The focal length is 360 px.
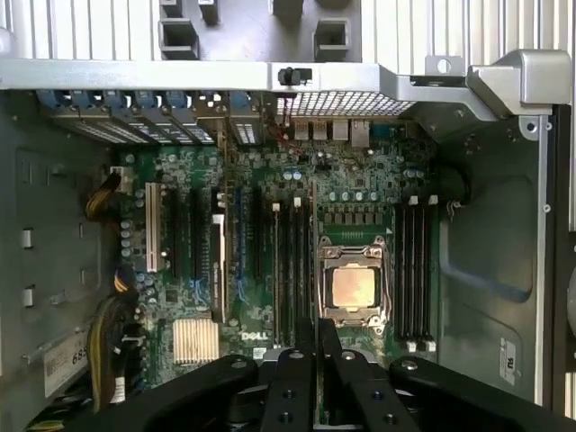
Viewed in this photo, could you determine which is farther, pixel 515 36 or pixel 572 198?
pixel 515 36

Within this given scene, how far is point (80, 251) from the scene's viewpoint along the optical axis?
0.291m

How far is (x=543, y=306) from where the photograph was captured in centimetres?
21.7

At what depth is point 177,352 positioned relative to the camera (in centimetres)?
35.0

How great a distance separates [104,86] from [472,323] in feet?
1.087

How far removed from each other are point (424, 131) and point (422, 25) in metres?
0.122

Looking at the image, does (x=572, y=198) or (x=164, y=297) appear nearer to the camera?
(x=572, y=198)

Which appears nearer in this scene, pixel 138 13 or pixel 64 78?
pixel 64 78

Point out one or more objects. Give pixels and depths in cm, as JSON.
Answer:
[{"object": "CPU socket", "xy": [354, 288], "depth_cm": 35.6}]

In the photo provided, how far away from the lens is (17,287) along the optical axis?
21.9cm

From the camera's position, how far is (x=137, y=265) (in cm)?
34.7

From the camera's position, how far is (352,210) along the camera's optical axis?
36.1 cm

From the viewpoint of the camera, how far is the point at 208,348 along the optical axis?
35.2 cm

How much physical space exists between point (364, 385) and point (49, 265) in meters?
0.250

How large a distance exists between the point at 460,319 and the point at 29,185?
1.194 feet

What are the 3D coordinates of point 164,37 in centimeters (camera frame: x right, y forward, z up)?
(-11.5, 32.8, 17.1)

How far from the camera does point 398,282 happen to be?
364 millimetres

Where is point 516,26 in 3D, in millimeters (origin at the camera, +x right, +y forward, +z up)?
(252, 386, 213)
